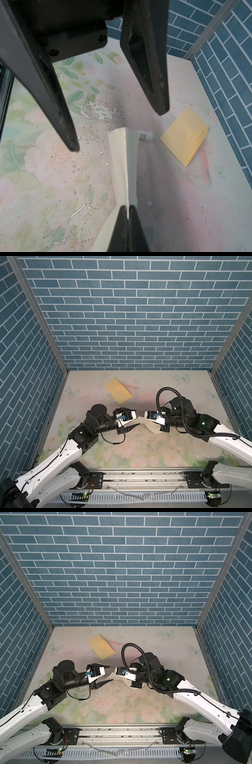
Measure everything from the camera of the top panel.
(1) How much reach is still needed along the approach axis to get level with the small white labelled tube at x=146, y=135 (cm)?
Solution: Looks like 28.3 cm.
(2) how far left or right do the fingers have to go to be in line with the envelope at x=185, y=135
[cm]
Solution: 20.5 cm right, more or less.
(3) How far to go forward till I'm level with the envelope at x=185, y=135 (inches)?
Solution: Approximately 14.2 in.
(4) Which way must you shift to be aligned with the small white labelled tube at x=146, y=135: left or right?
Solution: Easy: right.
